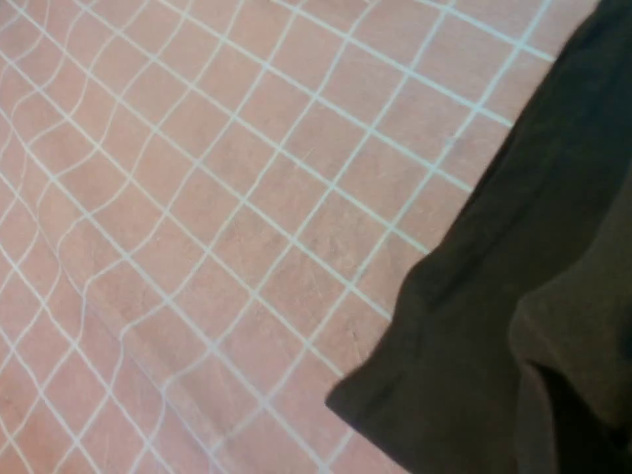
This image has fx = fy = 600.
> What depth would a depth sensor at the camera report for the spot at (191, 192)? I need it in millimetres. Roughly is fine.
approximately 425 mm
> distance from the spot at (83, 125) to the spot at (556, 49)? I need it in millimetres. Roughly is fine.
approximately 376 mm
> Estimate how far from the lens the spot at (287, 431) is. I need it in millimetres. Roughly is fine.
approximately 329 mm
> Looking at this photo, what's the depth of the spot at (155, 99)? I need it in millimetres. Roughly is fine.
approximately 475 mm
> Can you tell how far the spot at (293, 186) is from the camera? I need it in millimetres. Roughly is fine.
approximately 378 mm
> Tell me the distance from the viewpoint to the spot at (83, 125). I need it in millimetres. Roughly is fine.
approximately 512 mm
